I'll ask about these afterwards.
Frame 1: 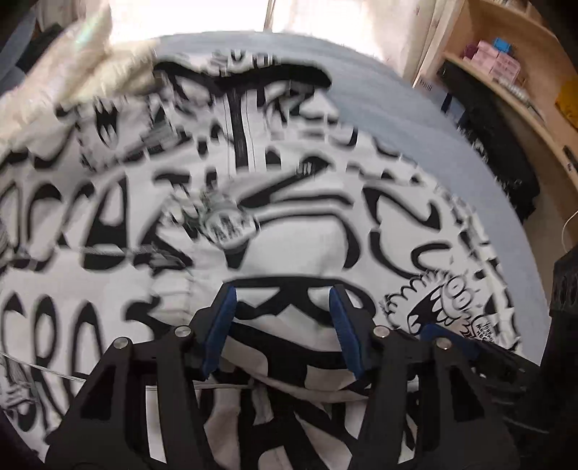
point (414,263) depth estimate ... 205 millimetres.
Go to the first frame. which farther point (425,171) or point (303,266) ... Point (425,171).
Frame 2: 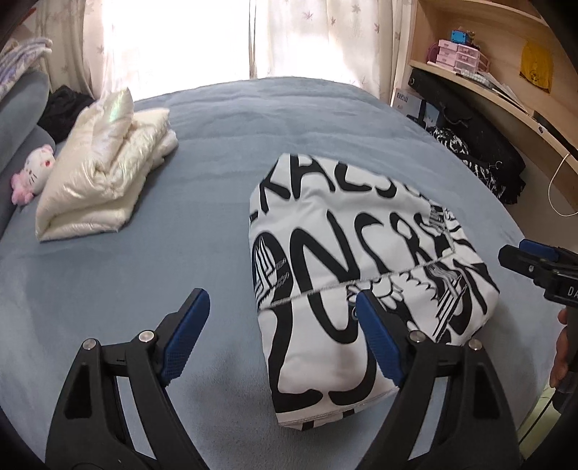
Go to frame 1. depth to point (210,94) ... 258 millimetres.
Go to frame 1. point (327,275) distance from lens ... 178 millimetres.
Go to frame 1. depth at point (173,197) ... 193 millimetres.
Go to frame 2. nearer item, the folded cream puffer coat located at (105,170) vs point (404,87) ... The folded cream puffer coat located at (105,170).
